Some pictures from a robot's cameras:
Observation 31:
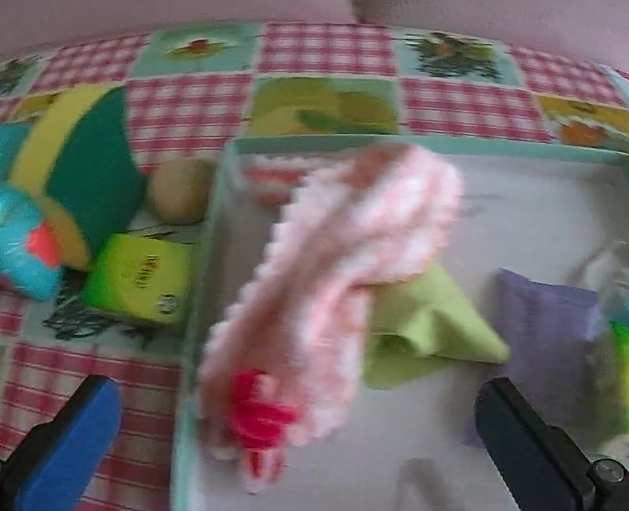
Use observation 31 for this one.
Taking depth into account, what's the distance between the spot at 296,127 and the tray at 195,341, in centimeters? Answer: 17.9cm
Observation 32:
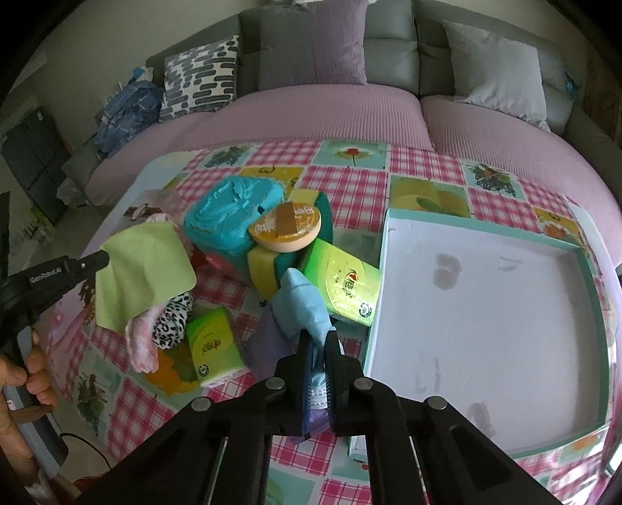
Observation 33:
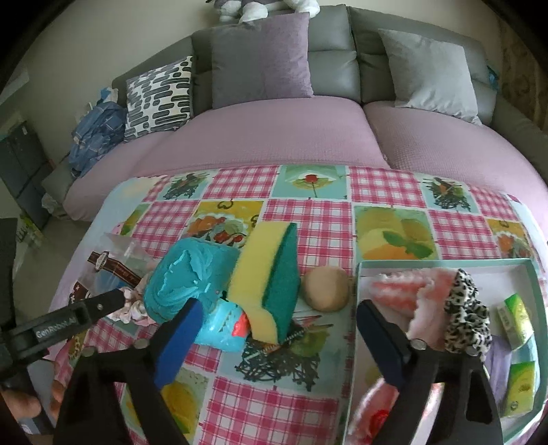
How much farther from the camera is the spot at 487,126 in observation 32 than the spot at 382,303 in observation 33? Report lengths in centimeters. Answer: 22.5cm
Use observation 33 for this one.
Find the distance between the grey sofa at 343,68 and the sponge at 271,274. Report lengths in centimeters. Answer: 91.0cm
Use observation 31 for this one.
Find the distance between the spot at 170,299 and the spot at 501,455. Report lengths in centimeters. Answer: 17.0cm
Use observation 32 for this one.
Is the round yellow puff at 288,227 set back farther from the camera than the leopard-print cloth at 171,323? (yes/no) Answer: No
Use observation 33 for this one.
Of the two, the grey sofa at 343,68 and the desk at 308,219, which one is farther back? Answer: The grey sofa
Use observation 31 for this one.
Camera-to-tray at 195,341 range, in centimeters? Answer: 19.2cm
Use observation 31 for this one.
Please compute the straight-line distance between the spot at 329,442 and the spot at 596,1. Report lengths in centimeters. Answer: 71.9cm
